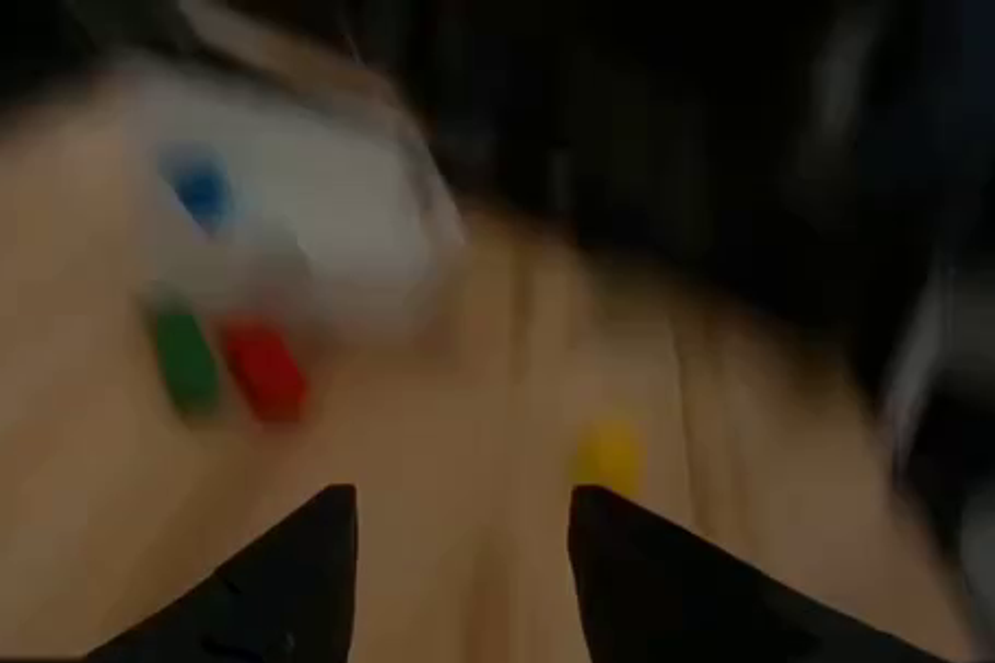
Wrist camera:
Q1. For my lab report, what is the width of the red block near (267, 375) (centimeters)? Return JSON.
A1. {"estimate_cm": 3.4}

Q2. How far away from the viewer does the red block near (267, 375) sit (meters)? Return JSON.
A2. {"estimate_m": 0.384}

